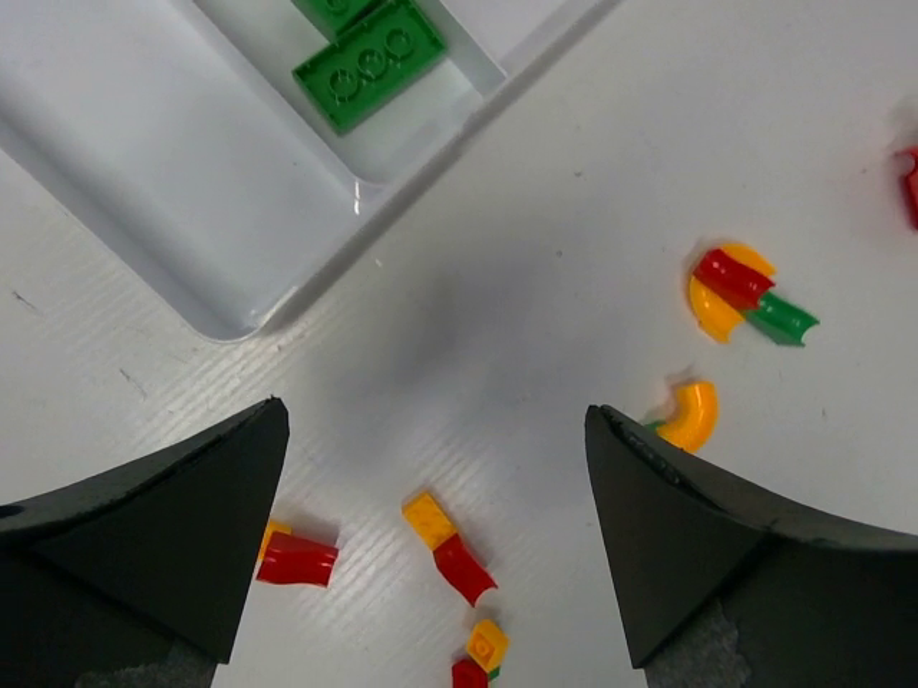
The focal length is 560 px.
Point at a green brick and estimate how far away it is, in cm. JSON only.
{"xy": [393, 43], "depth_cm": 25.4}
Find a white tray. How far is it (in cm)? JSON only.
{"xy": [161, 115], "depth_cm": 25.0}
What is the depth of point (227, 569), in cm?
11.2
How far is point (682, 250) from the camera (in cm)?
29.5
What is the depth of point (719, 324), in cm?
29.3
